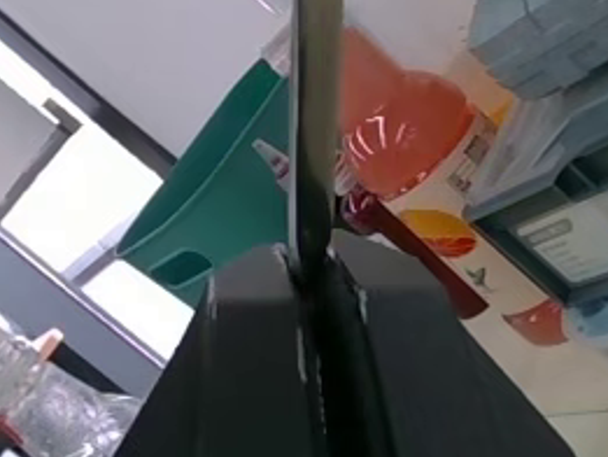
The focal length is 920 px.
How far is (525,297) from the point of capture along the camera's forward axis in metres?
0.429

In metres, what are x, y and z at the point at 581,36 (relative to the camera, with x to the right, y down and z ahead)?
(0.103, -0.072, 0.350)

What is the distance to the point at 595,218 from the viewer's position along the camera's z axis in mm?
353

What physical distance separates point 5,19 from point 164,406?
137.7 centimetres

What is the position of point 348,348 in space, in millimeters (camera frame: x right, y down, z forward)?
(3, 10, 74)

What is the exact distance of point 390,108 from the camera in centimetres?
41.2

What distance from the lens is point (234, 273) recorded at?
8.2 cm

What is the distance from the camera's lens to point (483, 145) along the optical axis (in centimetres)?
41.5

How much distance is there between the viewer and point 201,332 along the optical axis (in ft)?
0.249

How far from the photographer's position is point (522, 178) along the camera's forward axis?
0.362 metres

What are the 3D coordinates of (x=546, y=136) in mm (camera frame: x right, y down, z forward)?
(96, -37, 374)

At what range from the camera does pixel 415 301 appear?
0.078 metres

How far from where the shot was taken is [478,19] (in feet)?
1.251
